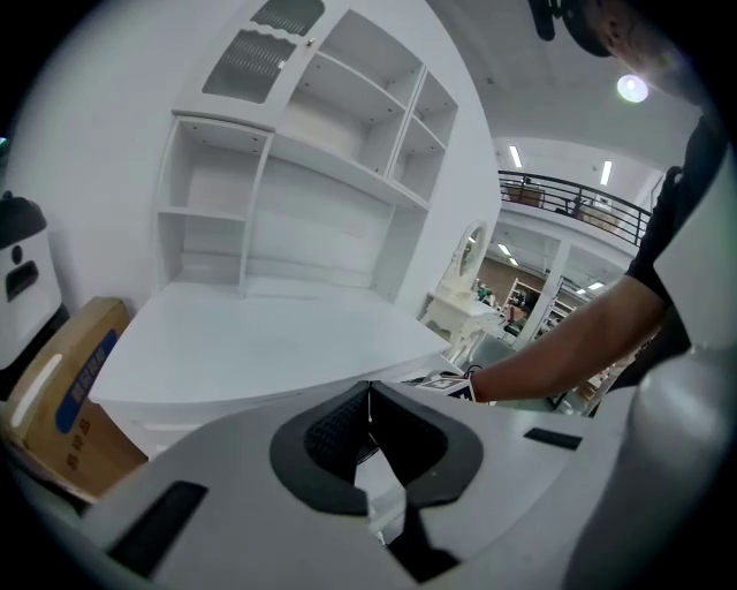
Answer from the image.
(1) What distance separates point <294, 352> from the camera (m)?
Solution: Point <294, 352> sits about 0.375 meters away.
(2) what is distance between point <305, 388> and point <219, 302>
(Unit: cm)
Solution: Around 37.7 centimeters, point to point.
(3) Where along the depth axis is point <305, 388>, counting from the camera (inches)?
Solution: The depth is 11.8 inches.
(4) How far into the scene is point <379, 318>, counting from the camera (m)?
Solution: Approximately 0.702 meters.
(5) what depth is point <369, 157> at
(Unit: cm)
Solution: Roughly 62.9 centimeters.
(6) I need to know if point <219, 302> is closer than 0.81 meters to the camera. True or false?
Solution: True
